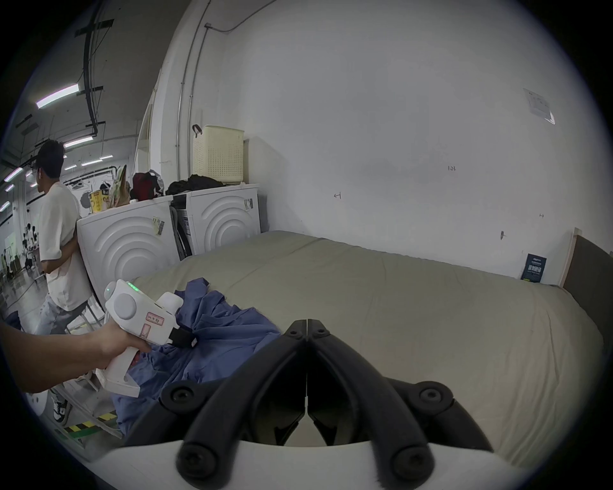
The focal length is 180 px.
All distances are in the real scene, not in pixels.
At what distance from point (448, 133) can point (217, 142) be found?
1.474 m

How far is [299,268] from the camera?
2.327 ft

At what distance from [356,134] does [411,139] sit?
310mm

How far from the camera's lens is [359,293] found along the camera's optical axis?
0.534 meters

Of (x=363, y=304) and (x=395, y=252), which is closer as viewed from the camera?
(x=363, y=304)

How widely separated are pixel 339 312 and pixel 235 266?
0.481 meters

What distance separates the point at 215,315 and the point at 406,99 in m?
1.238

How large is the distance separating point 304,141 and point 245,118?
2.466ft

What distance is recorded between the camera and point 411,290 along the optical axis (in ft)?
1.713

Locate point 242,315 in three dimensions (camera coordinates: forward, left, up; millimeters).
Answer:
(417, 161, -179)

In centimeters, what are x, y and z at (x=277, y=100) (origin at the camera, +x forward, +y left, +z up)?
(108.5, 22.2, 110.8)

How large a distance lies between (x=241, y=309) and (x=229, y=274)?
0.790 feet

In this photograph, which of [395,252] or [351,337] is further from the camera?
[395,252]

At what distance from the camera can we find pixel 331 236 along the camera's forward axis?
1.160 m

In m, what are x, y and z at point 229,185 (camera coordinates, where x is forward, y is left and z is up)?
(1.313, 0.614, 0.477)

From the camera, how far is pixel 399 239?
0.906 metres

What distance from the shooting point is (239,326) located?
0.363 meters

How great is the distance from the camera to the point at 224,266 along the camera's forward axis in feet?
2.373

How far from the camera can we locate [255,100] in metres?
1.202

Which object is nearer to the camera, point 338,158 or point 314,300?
point 314,300

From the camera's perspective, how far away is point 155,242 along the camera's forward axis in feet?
2.397

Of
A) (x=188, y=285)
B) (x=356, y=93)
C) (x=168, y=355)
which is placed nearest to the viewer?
(x=168, y=355)

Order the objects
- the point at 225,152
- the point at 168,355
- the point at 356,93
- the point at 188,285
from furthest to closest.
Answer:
the point at 225,152, the point at 356,93, the point at 188,285, the point at 168,355
